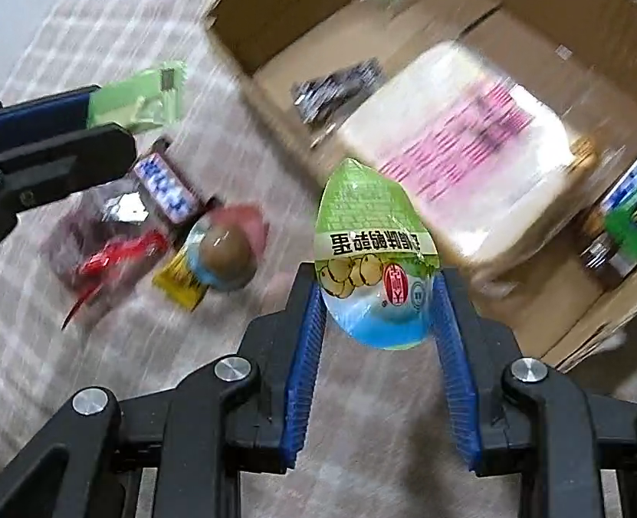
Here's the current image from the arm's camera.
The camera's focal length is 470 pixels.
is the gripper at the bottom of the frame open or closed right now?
partly open, around a packet
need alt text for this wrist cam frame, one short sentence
A black gripper with blue pads holds a green and blue snack packet near an open cardboard box.
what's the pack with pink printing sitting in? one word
box
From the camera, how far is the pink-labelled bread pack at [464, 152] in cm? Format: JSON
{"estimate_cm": 19.1}
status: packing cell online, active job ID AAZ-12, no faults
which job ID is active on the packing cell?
The active job ID is AAZ-12.
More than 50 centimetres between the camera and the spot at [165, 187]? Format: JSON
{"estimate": false}
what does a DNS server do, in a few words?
translates domain names to IP addresses
